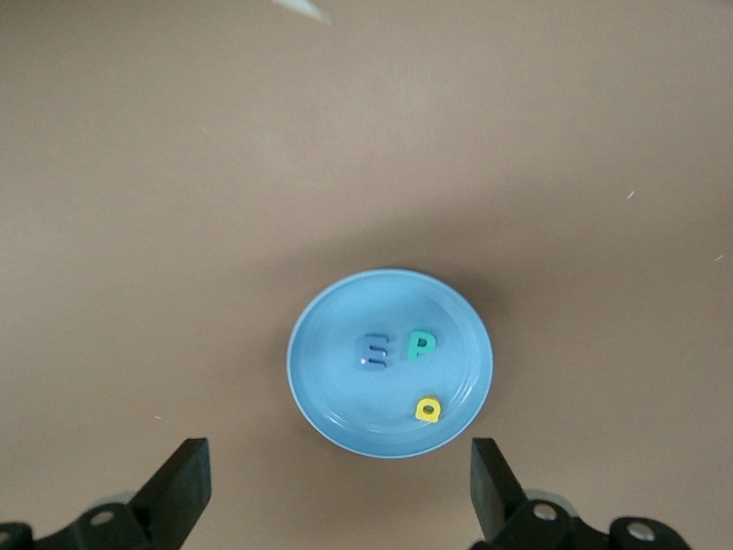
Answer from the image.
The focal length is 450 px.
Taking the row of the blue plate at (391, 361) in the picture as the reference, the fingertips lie below it.
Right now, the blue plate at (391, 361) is 28.4 centimeters from the gripper tips.
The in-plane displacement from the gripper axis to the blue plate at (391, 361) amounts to 3.1 centimeters right and 4.4 centimeters down.
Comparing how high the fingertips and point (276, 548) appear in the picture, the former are higher.
